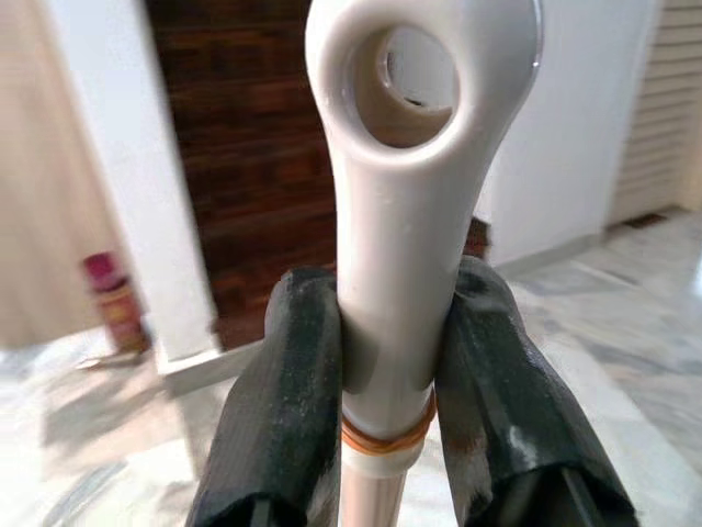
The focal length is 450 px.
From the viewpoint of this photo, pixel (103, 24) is 80.8 centimetres away.
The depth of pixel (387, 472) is 10.9 centimetres.
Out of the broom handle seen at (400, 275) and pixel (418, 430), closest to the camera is the broom handle seen at (400, 275).
